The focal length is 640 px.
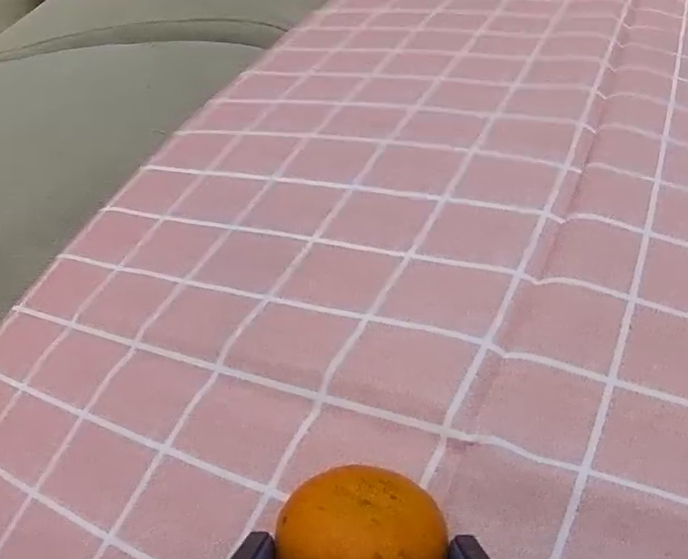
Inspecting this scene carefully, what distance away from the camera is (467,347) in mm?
222

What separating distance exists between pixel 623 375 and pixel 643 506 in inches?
1.91

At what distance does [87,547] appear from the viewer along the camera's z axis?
197 mm

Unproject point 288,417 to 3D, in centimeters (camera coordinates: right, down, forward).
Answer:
(-1.9, 4.7, 21.8)

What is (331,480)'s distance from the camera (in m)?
0.144

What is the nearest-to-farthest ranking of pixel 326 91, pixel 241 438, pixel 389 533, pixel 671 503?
pixel 389 533 → pixel 671 503 → pixel 241 438 → pixel 326 91

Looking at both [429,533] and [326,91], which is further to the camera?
[326,91]

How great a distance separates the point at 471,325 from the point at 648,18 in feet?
1.065

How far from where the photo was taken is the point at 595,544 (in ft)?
0.527

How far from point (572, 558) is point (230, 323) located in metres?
0.161

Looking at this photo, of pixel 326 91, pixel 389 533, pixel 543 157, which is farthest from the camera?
pixel 326 91

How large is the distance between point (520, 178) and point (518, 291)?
73 mm

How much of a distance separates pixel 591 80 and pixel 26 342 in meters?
0.336

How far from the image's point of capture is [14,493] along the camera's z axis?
8.71 inches

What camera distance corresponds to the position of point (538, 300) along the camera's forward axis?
231mm

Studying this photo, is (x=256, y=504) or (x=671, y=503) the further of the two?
(x=256, y=504)

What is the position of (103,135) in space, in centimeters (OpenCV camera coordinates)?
(-18.0, -11.4, 45.5)

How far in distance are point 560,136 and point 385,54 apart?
0.524 feet

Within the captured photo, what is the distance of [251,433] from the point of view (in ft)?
0.710

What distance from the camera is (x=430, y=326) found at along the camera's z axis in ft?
0.764

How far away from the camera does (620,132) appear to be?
0.300m

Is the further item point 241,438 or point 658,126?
point 658,126

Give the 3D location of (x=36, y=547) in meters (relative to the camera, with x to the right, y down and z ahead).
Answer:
(-0.115, 0.093, 0.201)
